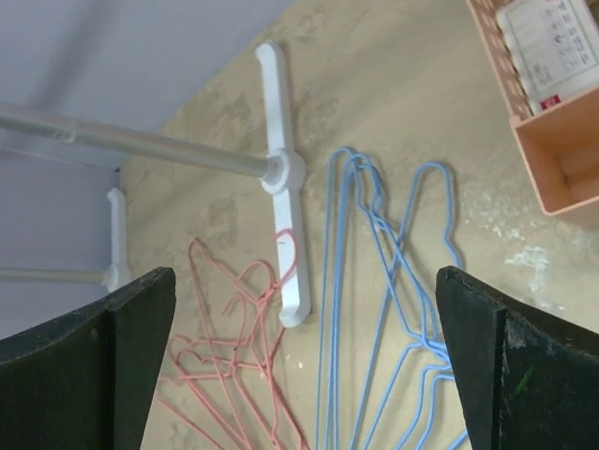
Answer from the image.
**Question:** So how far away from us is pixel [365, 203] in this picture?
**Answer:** 0.470 m

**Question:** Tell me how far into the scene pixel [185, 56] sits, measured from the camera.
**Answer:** 0.689 m

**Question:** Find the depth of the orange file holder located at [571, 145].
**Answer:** 0.316 m

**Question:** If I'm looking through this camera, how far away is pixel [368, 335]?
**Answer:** 0.449 m

